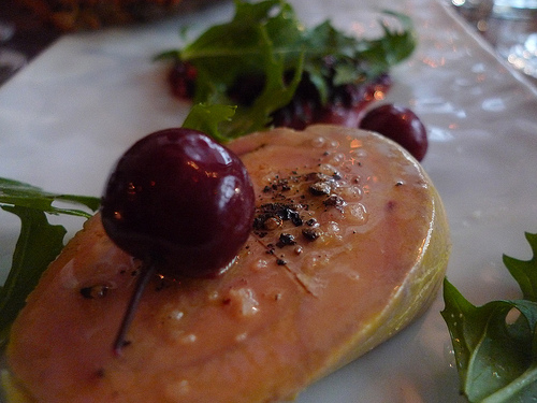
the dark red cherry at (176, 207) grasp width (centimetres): 2
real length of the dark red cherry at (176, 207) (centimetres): 3
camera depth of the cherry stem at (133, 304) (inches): 4
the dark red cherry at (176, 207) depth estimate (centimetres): 10
